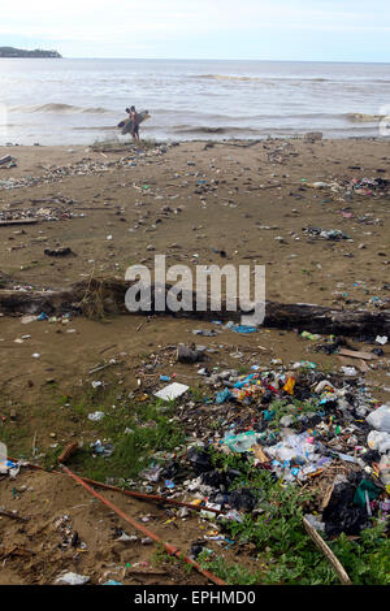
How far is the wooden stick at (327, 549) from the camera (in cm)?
208.6
